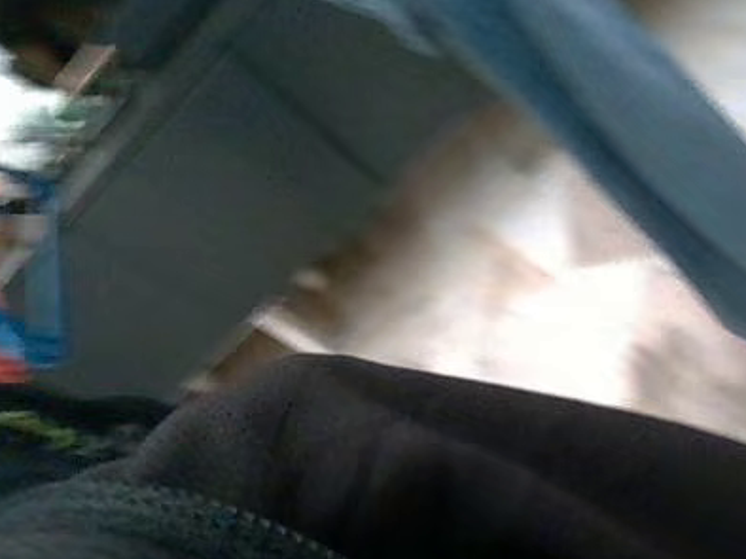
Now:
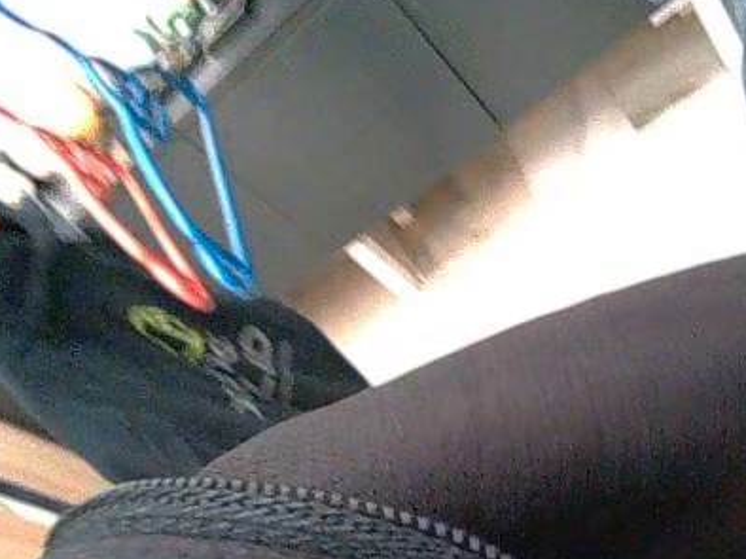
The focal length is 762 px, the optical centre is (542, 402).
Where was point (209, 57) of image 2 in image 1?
[95, 147]
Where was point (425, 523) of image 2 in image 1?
on the gripper
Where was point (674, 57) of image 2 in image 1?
hidden
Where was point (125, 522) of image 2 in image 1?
on the gripper
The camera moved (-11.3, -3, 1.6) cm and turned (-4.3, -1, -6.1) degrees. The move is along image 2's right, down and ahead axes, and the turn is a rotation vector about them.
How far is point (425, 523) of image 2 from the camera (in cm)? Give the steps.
Same point in image 1: it moves with the camera, so can't triangulate
Depth by eye: about 6.2 cm
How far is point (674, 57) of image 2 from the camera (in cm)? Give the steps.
Same point in image 1: hidden, so can't triangulate
Depth by eye: about 111.2 cm
